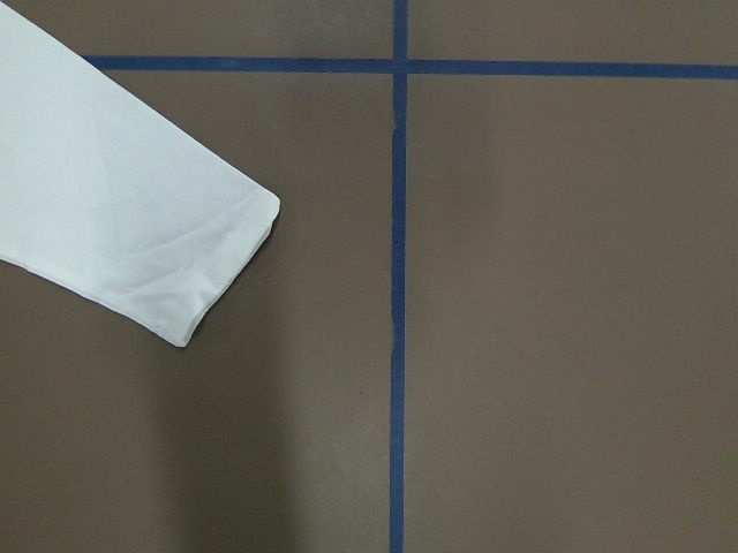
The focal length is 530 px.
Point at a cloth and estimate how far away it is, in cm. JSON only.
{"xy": [121, 210], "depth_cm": 37.3}
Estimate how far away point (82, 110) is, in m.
0.371
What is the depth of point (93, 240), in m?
0.372
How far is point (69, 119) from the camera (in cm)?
37.1
